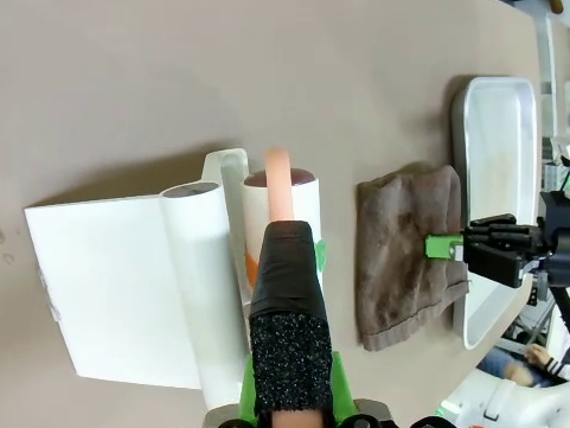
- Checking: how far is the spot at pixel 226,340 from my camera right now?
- 17.3 centimeters.
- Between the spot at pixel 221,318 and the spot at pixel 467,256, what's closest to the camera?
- The spot at pixel 221,318.
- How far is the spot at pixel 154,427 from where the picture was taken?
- 26.0 centimeters.
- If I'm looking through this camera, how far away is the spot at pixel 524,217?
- 67.8 centimeters.
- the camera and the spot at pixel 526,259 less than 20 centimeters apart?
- Nope.
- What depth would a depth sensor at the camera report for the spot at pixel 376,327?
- 39.2 centimeters.
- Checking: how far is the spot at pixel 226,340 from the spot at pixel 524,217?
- 67.5 centimeters.
